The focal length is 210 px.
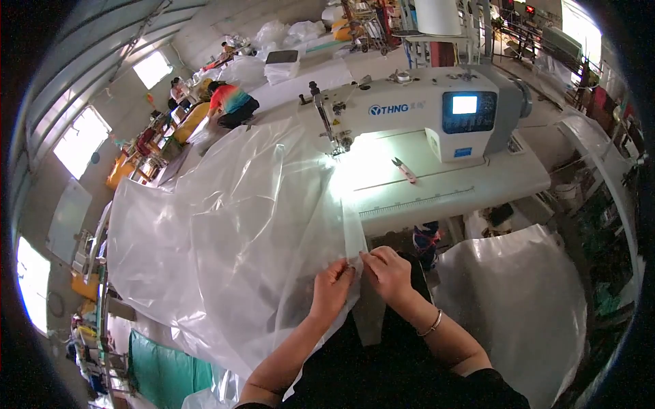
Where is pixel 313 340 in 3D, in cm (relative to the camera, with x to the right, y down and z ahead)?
(-2.9, 22.5, 30.3)

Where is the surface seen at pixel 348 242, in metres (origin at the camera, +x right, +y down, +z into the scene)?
(0.036, 0.069, 0.411)

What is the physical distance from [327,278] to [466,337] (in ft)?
0.977

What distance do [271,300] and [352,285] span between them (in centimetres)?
24.3

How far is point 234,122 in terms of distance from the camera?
220.4 cm

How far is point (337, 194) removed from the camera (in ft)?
1.652

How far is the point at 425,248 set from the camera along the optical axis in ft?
1.947

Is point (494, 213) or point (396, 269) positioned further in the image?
point (494, 213)

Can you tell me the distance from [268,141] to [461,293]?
0.894 m

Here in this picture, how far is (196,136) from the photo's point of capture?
2128 millimetres

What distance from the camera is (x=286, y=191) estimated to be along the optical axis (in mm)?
529

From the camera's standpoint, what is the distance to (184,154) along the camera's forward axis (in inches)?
76.51

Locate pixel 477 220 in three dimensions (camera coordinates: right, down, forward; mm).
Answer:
(724, 65, 849)

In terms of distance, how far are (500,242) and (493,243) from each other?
0.038 meters

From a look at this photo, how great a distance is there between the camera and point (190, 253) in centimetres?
43.3

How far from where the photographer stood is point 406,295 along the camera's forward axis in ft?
1.068

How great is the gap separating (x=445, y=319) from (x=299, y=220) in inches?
15.13

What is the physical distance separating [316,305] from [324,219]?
8.17 inches

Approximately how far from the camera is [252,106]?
2168mm
